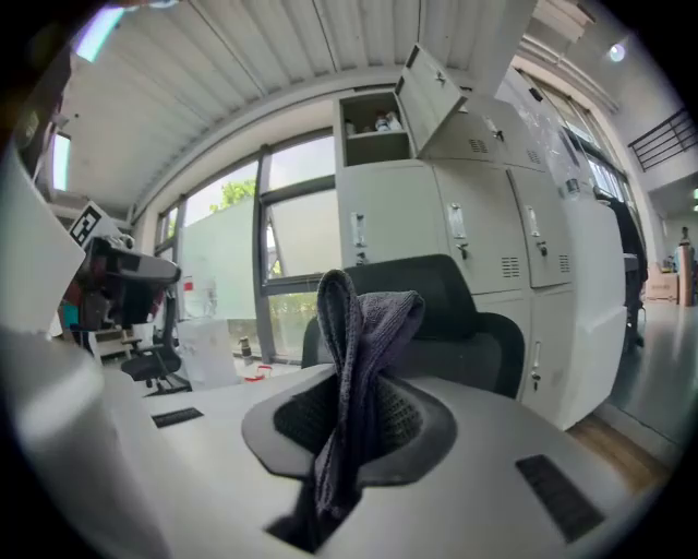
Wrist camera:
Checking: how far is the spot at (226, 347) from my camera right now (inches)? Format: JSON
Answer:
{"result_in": 41.5}
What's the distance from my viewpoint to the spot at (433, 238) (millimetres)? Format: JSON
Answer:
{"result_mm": 451}
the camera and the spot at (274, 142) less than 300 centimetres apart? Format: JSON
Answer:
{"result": true}
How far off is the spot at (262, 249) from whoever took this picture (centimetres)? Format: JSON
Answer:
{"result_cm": 138.9}
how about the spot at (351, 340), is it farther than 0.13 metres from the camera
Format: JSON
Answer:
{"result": false}
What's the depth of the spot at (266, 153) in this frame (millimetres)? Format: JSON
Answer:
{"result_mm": 1401}
